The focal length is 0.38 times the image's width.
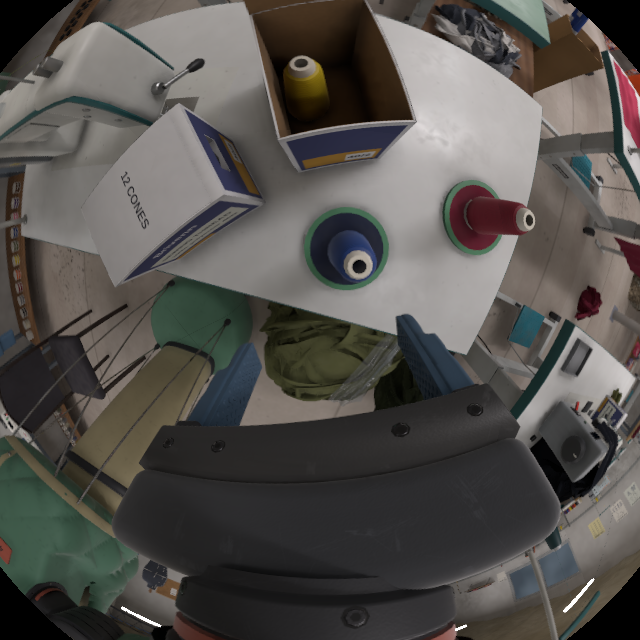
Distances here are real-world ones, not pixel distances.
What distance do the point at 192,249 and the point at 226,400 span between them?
12.19 inches

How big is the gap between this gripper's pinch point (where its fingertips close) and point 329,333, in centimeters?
71.4

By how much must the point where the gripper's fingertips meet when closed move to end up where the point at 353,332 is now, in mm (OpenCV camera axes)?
(116, 30, 707)

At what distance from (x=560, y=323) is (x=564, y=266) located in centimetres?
44.4

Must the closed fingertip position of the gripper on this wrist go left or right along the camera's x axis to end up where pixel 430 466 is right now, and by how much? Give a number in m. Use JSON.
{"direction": "right", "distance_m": 0.021}

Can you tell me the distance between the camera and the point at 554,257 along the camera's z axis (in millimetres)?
997

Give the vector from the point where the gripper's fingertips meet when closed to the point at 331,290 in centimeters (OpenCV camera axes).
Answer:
(1.4, -5.9, 20.9)

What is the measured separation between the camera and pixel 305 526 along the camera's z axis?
1.37 inches

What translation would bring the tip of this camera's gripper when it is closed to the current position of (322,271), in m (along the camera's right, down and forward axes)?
(0.000, -0.084, 0.189)

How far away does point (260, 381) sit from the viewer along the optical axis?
54.44 inches

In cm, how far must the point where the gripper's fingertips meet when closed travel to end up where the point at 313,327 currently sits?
72.3

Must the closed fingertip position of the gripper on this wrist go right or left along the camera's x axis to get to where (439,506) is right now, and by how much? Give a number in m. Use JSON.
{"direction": "right", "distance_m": 0.019}

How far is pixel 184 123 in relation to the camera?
142 millimetres

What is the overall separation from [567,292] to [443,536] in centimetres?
204.3

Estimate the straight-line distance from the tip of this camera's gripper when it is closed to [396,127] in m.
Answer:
0.19

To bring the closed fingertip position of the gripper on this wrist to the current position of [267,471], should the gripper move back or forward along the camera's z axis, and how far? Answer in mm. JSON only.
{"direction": "back", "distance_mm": 102}

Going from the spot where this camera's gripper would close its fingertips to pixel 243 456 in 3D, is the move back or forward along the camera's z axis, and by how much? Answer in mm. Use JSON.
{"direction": "back", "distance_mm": 97}

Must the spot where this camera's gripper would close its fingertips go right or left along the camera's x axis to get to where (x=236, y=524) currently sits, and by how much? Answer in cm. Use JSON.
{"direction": "left", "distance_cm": 2.1}

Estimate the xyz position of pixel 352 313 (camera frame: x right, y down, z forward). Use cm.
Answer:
(5.0, -1.0, 37.5)

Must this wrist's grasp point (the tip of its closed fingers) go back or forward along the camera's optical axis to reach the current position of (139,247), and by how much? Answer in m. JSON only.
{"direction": "forward", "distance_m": 0.037}
